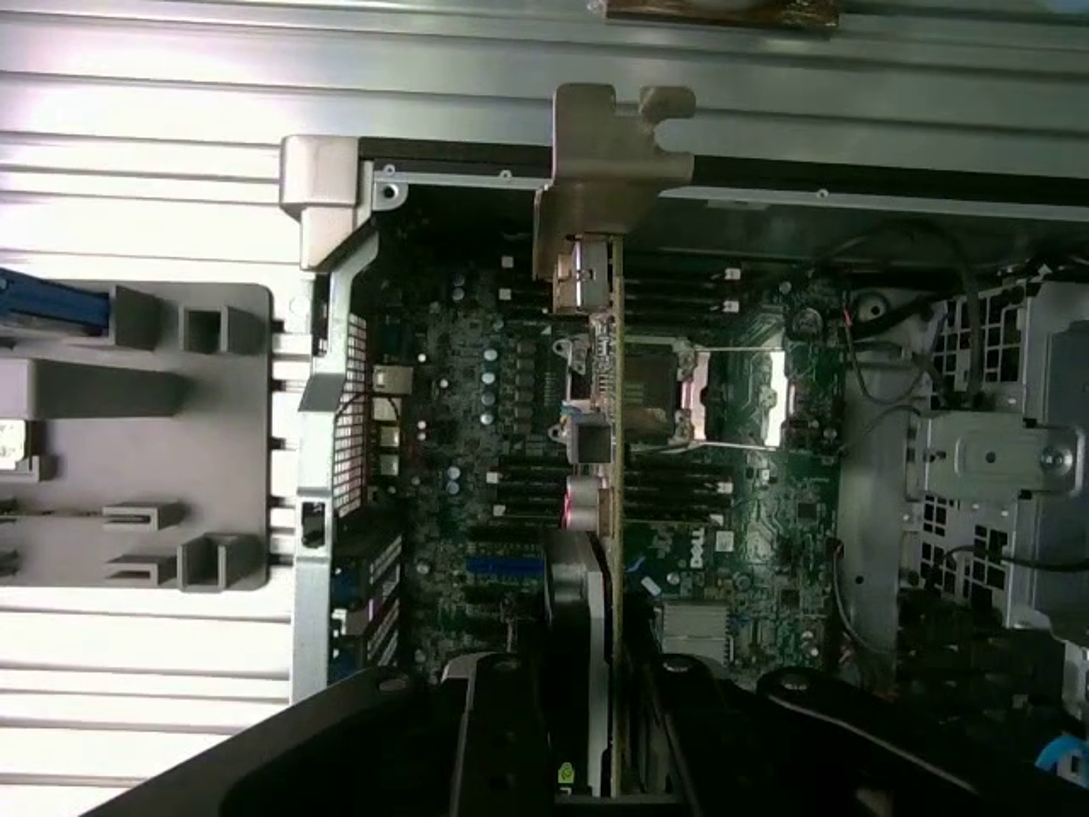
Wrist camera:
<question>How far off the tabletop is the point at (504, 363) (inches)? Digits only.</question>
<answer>1.0</answer>
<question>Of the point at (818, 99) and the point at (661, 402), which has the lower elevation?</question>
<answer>point at (818, 99)</answer>
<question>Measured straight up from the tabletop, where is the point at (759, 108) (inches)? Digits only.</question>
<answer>0.0</answer>
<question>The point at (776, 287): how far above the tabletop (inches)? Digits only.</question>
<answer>1.0</answer>
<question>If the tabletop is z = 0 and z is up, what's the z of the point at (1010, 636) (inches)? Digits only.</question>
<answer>4.1</answer>
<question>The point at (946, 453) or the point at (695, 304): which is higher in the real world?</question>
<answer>point at (946, 453)</answer>
